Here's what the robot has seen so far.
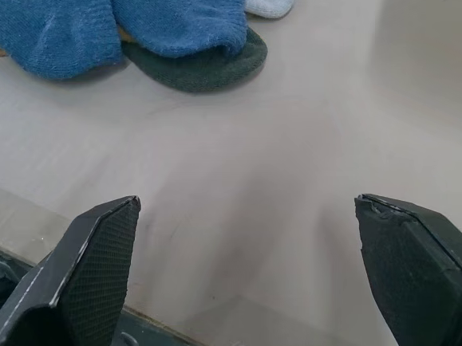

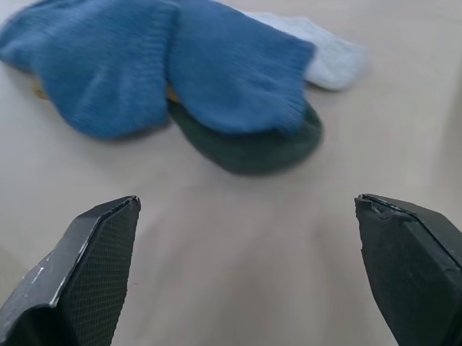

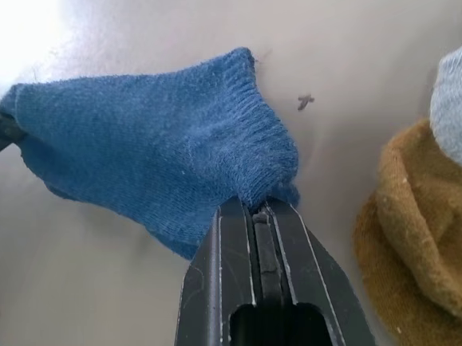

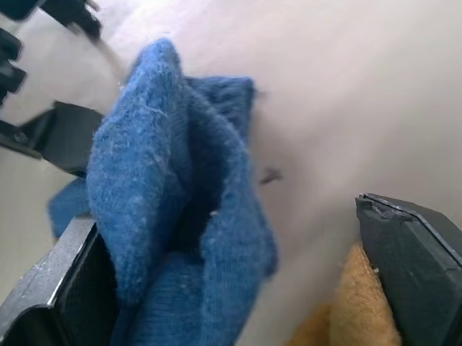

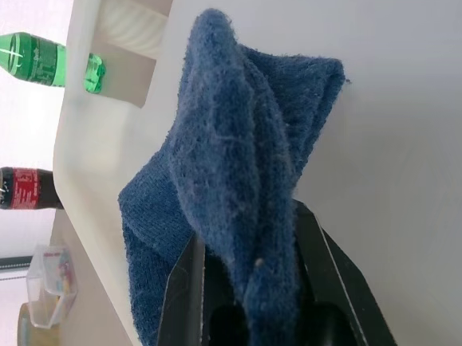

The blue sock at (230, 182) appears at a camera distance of 5.9 centimeters.
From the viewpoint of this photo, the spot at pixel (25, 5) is 56.5 centimeters away.
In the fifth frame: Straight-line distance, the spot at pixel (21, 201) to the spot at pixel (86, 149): 27.7 centimeters.
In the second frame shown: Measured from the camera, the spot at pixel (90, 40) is 18.0 centimeters away.
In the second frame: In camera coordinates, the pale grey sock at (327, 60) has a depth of 20.7 centimeters.
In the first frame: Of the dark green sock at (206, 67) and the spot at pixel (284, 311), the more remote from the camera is the dark green sock at (206, 67).
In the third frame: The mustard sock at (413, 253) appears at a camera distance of 9.7 centimeters.
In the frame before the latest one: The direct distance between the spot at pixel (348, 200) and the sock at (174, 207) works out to 5.9 centimeters.
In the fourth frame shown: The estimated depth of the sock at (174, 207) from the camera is 7.9 centimeters.
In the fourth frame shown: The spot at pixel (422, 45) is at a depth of 11.7 centimeters.
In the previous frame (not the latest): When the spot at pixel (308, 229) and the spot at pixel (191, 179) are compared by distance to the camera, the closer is the spot at pixel (191, 179).
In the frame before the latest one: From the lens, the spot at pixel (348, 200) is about 10.5 centimeters away.
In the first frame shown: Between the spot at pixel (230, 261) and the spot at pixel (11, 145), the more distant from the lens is the spot at pixel (11, 145).
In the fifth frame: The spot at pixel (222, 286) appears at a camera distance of 6.1 centimeters.
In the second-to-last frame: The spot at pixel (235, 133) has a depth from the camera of 8.5 centimeters.
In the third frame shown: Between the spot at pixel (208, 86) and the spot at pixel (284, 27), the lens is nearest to the spot at pixel (208, 86).
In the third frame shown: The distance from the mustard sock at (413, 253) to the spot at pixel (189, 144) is 8.4 centimeters.
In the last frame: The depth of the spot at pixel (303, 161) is 8.4 centimeters.
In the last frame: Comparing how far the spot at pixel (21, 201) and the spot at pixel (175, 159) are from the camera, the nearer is the spot at pixel (175, 159).
